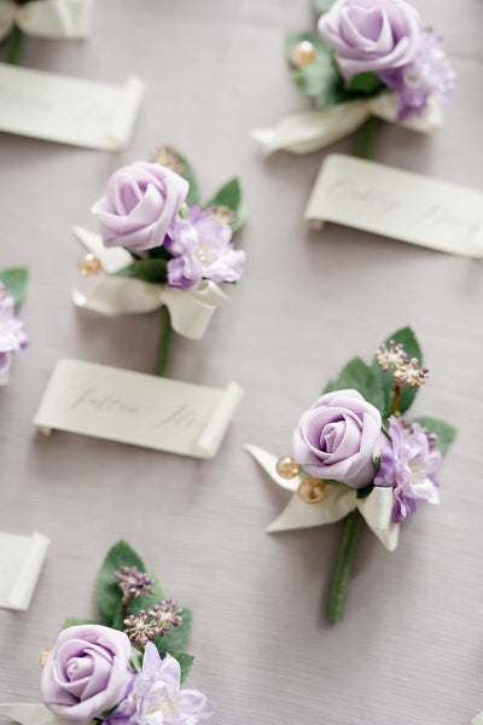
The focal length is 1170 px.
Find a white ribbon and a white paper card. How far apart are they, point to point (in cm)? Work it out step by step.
White ribbon: pixel (342, 122), depth ≈ 49.6 cm
White paper card: pixel (138, 409), depth ≈ 46.1 cm
Offset across the image ≈ 14.6 cm
Depth offset = 49.6 − 46.1 = 3.5 cm
Straight-line distance = √(offset across the image² + depth offset²) = √(14.6² + 3.5²) = 15.0 cm
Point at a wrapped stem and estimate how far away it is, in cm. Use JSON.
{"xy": [343, 567], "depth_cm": 43.5}
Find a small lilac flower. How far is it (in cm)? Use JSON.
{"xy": [408, 468], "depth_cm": 41.2}
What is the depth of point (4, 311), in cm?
45.6
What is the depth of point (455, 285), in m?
0.47
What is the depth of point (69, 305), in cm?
48.1
